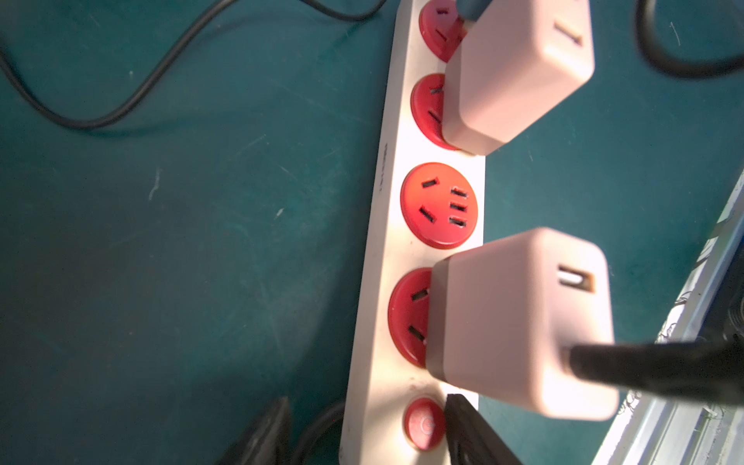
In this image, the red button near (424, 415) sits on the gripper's right.
